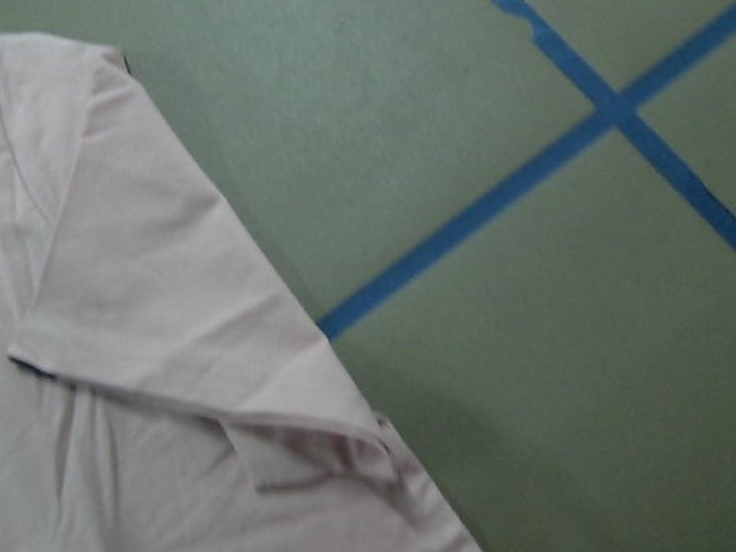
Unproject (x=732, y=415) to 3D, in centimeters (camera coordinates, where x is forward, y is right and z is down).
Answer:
(25.7, 12.8, 4.9)

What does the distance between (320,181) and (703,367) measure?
16.1 centimetres

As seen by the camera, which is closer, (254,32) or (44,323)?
(44,323)

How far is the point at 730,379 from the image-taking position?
25.9 cm

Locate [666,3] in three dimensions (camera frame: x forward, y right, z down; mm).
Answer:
(296, 123, -113)

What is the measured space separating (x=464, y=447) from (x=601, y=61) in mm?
165

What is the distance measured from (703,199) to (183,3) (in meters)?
0.241

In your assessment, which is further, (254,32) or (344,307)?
(254,32)

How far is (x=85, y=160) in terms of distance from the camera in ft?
1.010

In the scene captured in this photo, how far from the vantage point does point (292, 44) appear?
1.023 feet

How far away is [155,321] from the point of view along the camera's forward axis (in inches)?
11.24

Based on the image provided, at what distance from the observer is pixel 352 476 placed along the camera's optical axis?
10.43 inches

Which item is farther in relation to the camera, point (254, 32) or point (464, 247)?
point (254, 32)

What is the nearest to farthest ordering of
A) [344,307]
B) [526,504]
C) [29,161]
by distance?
[526,504] → [344,307] → [29,161]

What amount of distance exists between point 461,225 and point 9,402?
7.86 inches

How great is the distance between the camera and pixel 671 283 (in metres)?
0.269

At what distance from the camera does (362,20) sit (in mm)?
310

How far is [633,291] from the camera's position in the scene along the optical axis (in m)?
0.270

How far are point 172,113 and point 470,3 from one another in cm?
14.0

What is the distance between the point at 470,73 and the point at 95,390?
0.671 feet

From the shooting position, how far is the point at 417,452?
10.43 inches

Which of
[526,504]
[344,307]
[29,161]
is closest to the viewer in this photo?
[526,504]

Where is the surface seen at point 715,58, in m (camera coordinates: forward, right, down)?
(0.288, 0.139, -0.087)
